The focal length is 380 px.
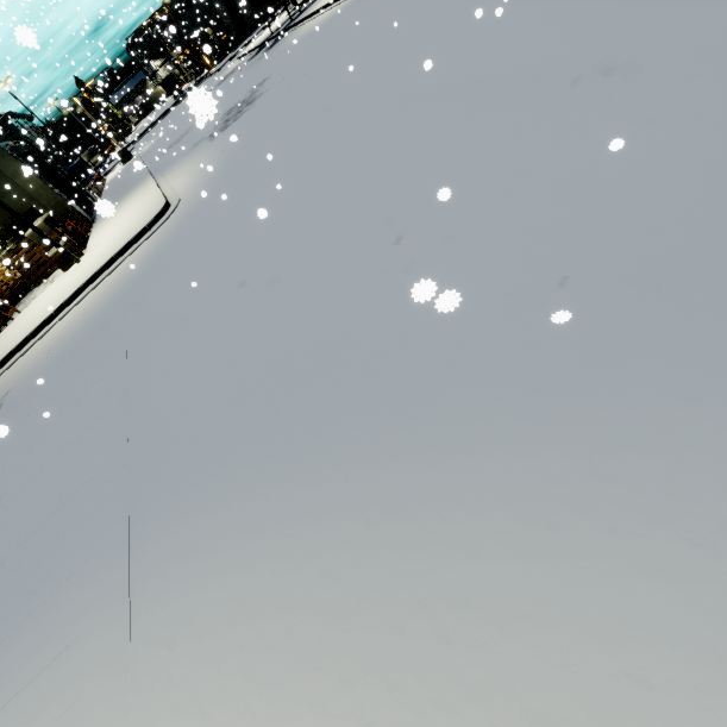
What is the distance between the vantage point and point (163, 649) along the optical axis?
3.01 metres

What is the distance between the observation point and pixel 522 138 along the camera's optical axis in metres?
4.57

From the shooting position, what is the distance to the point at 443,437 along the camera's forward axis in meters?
2.83

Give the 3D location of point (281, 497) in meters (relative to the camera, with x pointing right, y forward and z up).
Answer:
(-0.71, 3.29, -1.17)

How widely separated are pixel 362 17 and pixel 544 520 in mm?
20322

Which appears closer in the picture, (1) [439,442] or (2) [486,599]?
(2) [486,599]

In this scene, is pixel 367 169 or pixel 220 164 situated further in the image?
pixel 220 164

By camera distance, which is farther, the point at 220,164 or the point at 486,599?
the point at 220,164

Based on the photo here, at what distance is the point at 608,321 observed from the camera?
8.80 feet

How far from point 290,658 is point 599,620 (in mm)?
1869

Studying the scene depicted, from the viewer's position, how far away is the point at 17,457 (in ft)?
24.0

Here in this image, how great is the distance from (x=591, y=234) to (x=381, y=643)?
11.2 feet

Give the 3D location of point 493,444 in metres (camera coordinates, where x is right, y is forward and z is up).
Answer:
(0.88, 2.59, -0.55)

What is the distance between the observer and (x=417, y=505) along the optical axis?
2633 mm

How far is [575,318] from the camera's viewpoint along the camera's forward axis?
2834 mm

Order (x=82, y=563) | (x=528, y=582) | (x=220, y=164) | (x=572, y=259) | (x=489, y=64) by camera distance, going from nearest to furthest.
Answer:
1. (x=528, y=582)
2. (x=572, y=259)
3. (x=82, y=563)
4. (x=489, y=64)
5. (x=220, y=164)

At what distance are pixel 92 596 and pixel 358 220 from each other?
5.48m

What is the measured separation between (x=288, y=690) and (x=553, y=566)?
181cm

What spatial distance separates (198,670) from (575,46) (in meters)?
8.02

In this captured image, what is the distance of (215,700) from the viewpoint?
256 cm

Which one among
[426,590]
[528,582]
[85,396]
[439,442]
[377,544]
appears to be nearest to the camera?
[528,582]

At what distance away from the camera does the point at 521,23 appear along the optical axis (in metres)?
6.63

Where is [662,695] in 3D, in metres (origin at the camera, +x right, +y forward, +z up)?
(1.26, 1.60, -1.40)
